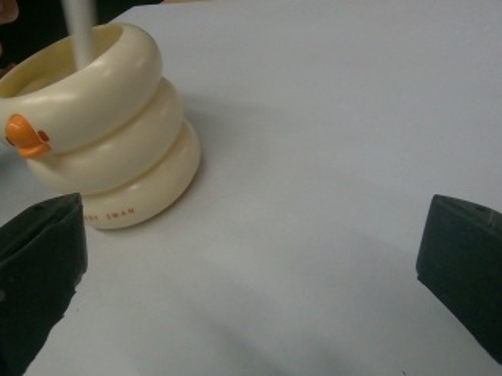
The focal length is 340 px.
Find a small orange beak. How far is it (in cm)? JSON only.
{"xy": [24, 137], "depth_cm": 15.7}
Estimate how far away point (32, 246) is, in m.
0.067
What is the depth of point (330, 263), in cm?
16.0
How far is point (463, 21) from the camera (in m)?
0.263
